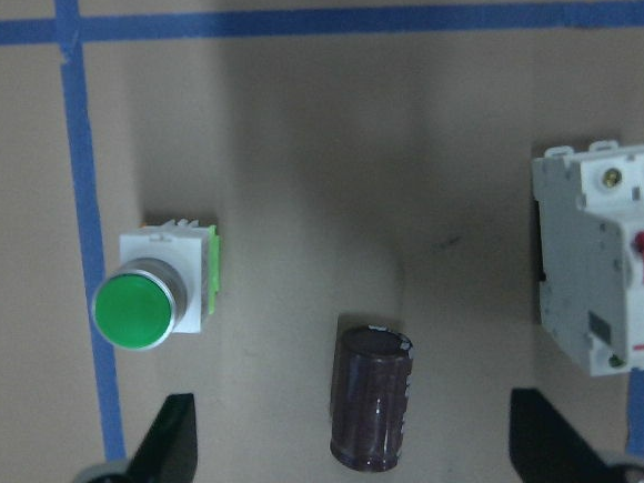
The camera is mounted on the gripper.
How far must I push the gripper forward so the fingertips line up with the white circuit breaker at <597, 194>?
0.013 m

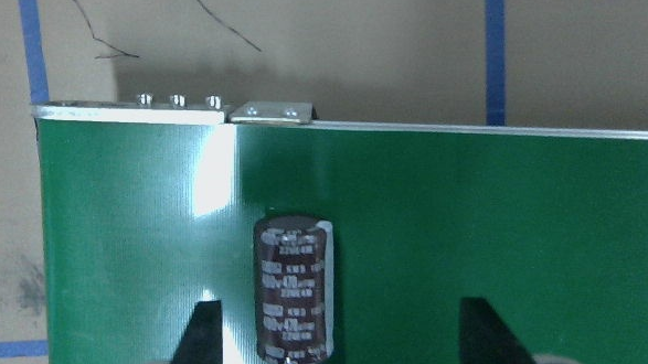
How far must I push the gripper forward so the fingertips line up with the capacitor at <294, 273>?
0.039 m

